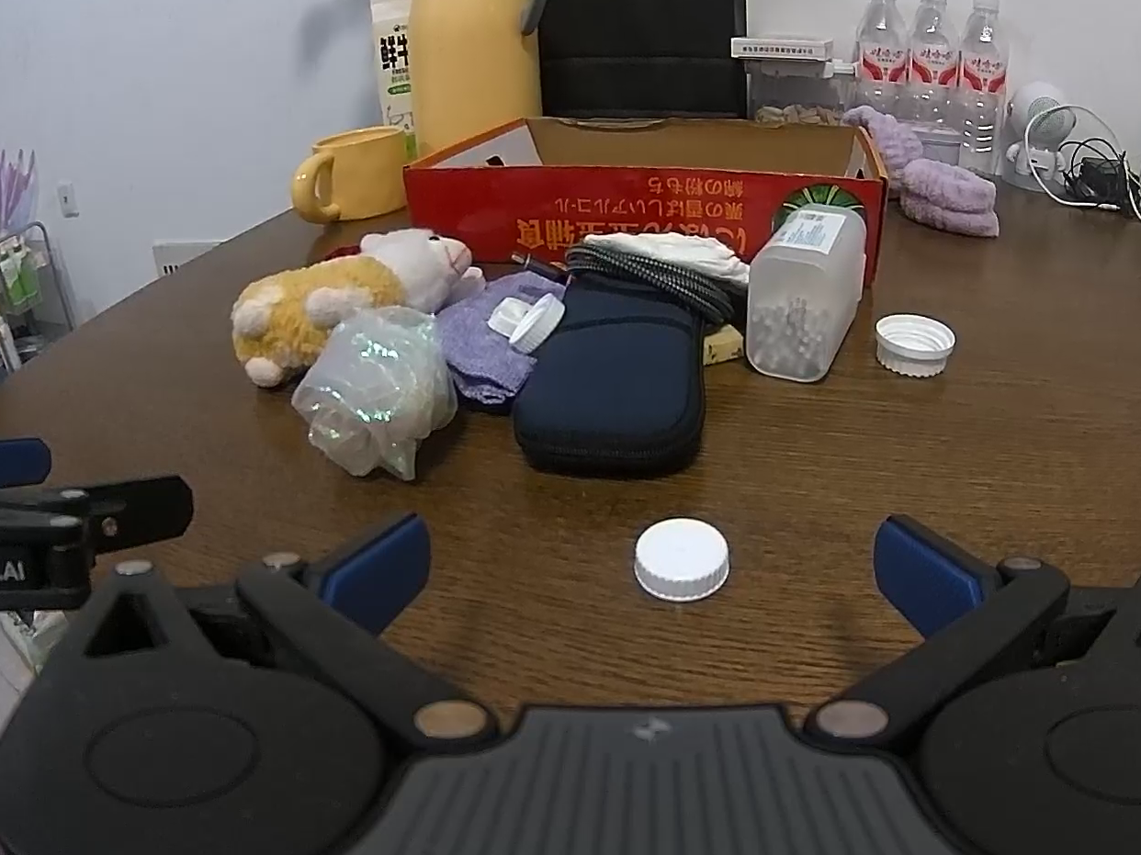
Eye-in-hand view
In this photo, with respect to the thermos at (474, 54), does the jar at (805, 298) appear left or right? right
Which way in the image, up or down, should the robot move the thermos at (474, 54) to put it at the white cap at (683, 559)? down
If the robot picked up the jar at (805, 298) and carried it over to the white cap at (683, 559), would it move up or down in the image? down
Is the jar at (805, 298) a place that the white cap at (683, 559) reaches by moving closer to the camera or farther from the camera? farther
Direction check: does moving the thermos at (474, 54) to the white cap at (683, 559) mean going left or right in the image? right
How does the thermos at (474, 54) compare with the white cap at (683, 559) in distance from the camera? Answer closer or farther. farther
